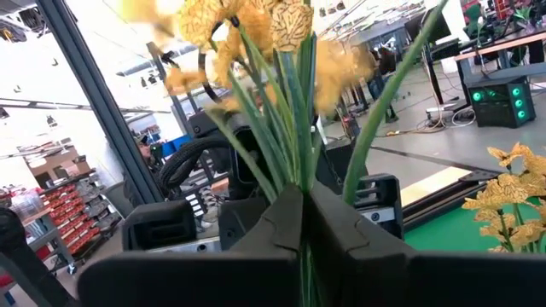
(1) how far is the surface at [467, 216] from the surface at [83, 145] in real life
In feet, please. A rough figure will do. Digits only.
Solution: 17
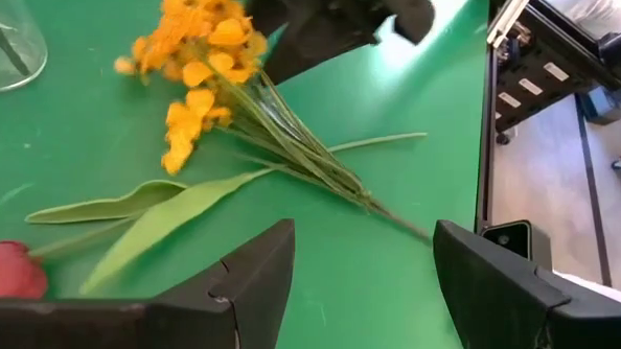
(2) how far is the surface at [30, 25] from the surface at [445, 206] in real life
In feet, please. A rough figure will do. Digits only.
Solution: 1
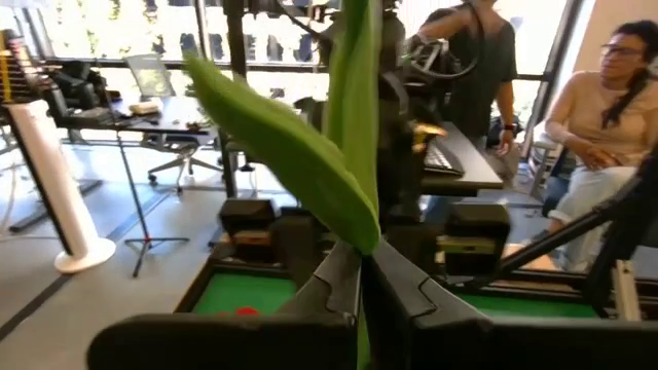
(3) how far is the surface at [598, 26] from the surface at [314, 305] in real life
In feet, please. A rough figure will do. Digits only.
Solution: 11
